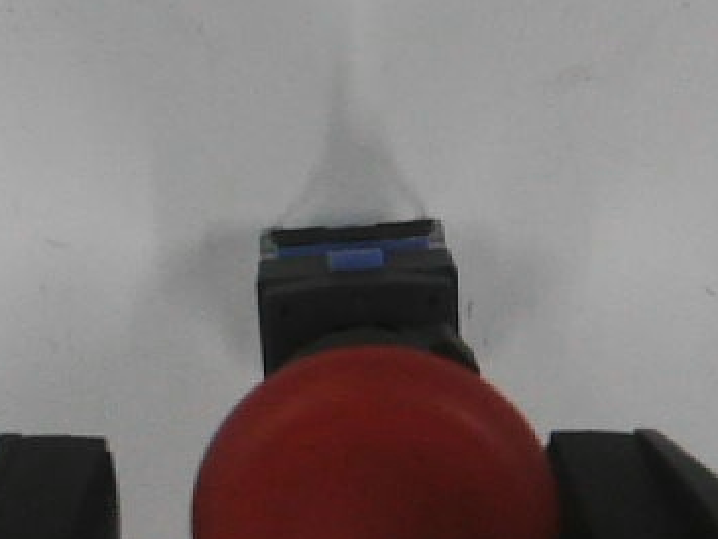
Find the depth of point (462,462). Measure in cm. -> 10.6 centimetres.
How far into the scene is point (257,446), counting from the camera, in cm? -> 10.5 centimetres.
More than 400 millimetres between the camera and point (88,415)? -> No.
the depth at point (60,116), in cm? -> 17.0 centimetres.
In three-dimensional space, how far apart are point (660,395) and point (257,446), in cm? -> 11.1 centimetres.
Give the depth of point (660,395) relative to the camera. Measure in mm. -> 194 millimetres.
